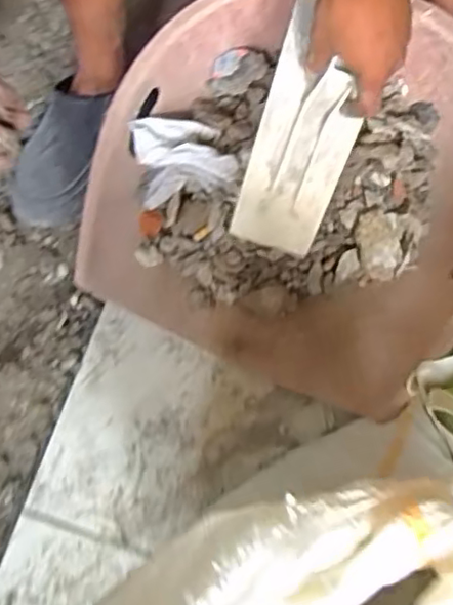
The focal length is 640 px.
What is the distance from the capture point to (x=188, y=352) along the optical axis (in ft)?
2.342

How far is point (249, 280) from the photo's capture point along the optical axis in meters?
0.717

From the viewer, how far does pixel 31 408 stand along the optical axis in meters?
0.712

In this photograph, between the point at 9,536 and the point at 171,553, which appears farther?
the point at 9,536

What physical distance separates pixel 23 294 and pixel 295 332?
335mm

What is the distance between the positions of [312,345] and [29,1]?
2.171ft

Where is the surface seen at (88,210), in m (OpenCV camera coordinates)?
(-0.150, -0.100, 0.690)

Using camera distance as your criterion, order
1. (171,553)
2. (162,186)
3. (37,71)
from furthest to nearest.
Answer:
(37,71), (162,186), (171,553)

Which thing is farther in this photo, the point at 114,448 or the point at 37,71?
the point at 37,71

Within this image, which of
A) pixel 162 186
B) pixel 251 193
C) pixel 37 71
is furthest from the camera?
pixel 37 71

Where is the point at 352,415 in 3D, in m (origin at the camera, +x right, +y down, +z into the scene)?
(0.132, 0.119, 0.686)

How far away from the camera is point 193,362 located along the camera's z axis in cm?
70.8

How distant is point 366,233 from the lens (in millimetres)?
679

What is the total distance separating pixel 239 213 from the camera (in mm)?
657

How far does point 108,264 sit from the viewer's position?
69.5cm

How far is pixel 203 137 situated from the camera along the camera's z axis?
0.725 m

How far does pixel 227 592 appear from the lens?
285mm

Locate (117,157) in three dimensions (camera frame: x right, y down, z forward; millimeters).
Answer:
(-123, -164, 712)

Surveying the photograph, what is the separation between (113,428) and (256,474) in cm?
15.7

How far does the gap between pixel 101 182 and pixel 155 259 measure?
0.345ft

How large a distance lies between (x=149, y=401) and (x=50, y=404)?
113 millimetres

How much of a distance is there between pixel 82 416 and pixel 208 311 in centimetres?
17.6

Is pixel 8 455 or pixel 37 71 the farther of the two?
pixel 37 71
